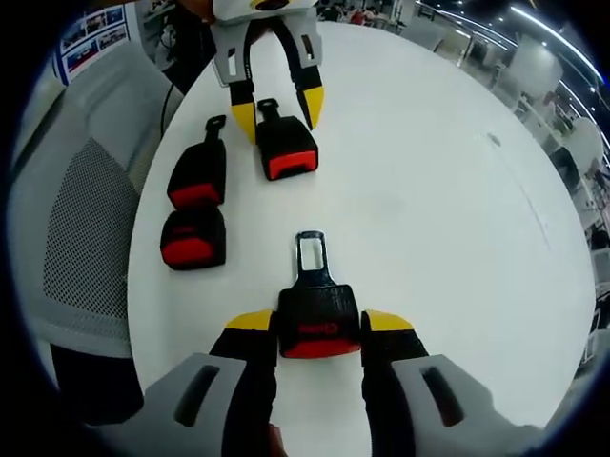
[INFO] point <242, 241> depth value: 16.1 cm.
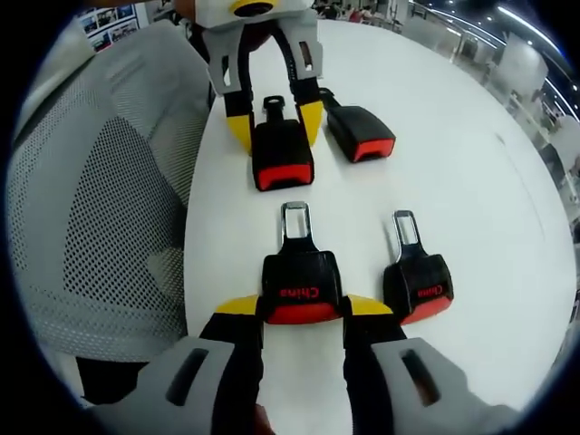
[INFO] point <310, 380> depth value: 10.2 cm.
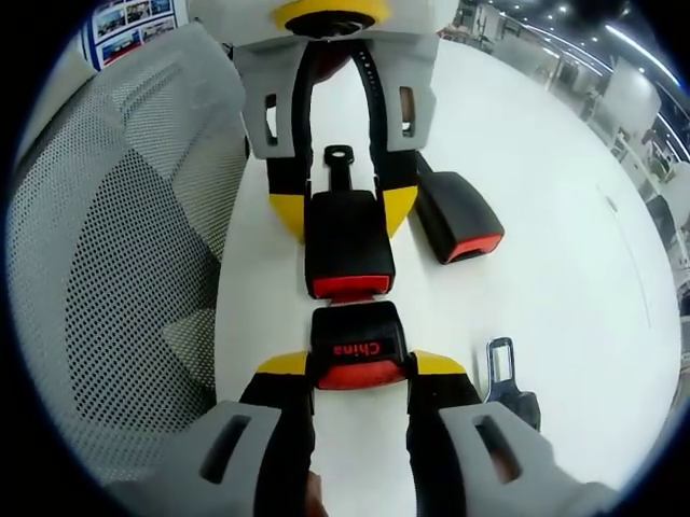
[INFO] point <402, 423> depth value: 11.1 cm.
